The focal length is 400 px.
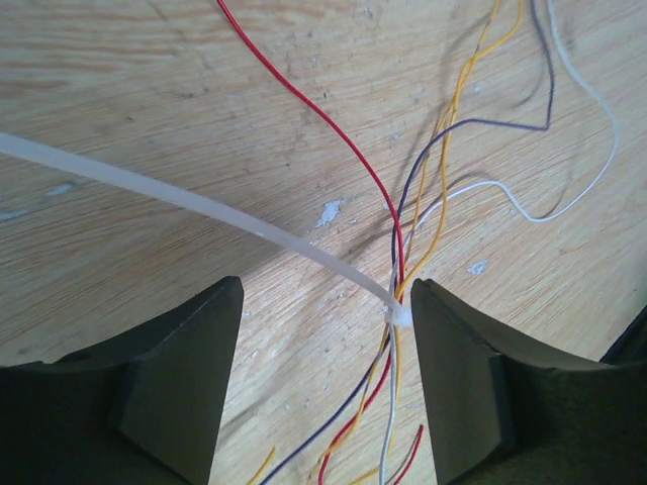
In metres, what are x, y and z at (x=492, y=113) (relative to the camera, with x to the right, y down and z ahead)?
(0.102, -0.079, 0.238)

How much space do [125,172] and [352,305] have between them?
0.119m

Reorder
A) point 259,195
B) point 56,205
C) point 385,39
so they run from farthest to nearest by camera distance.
point 385,39
point 259,195
point 56,205

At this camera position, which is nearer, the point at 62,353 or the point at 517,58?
the point at 62,353

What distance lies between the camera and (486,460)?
0.078 meters

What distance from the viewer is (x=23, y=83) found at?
0.123 m

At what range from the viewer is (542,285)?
0.291 metres

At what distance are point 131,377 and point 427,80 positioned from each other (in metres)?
0.198

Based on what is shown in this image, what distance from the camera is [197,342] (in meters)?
0.099

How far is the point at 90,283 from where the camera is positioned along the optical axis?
0.139 meters

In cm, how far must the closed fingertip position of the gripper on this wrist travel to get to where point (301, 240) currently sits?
3.7

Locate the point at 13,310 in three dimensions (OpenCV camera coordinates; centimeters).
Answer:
(-10.2, 2.2, 12.9)

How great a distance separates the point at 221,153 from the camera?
158 millimetres

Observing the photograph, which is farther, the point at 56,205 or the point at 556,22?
the point at 556,22

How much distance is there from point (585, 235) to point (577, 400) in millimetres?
321

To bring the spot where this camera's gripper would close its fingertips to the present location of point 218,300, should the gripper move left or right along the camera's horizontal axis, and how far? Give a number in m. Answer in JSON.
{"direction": "left", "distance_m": 0.025}

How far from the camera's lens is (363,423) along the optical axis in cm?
21.5

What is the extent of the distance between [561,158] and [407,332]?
0.177 m

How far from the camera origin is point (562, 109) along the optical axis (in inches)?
10.83

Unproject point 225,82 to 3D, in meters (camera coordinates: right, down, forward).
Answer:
(-0.038, -0.063, 0.155)

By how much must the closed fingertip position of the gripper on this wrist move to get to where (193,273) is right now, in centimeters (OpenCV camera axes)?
(-4.6, -0.6, 0.8)

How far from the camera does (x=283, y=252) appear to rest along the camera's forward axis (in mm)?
177

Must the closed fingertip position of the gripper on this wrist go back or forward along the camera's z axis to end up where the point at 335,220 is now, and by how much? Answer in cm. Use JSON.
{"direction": "forward", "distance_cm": 4.0}

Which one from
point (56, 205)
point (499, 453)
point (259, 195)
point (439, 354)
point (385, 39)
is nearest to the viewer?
point (499, 453)

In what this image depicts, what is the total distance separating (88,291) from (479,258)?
0.212 m

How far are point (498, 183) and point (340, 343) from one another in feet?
0.473

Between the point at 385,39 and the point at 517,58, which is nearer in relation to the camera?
the point at 385,39
